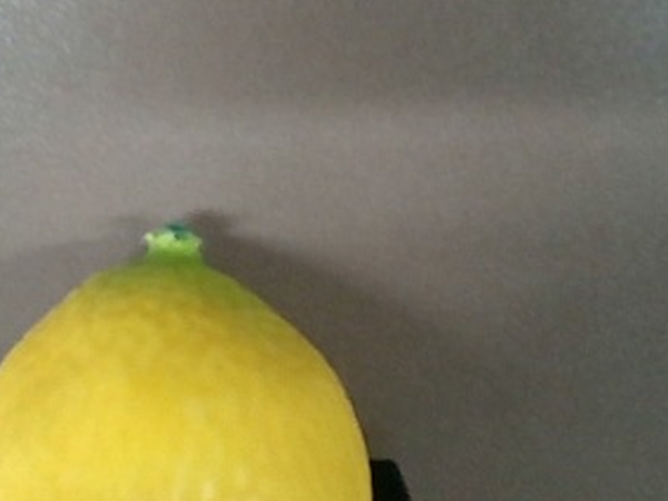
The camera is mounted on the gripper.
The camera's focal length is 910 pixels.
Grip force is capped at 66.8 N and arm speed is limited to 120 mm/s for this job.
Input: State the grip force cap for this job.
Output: 66.8 N
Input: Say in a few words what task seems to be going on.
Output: Picking up or placing a fruit
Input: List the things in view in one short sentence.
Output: A yellow lemon with a green stem end and a small black object are on a grey surface.
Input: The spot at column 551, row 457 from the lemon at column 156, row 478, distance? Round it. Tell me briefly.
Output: Roughly 0.09 m.
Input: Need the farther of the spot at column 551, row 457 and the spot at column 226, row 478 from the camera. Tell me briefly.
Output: The spot at column 551, row 457, I'd say.
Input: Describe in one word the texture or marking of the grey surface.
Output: Speckled
